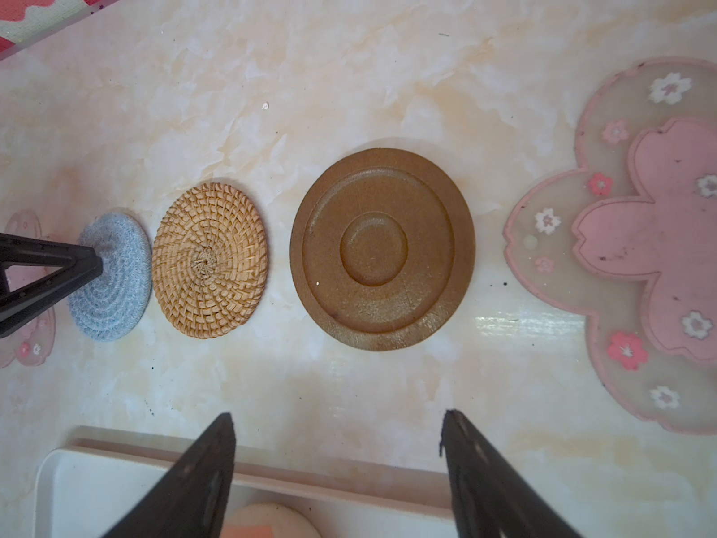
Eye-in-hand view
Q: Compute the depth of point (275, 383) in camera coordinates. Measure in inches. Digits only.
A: 7.8
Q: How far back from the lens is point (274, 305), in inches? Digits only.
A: 7.9
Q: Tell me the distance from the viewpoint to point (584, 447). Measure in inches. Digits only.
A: 6.0
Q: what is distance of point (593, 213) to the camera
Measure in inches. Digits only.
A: 6.2
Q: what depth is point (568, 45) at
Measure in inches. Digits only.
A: 6.5
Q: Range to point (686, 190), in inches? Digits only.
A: 5.8
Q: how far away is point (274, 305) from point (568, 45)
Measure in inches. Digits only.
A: 8.5
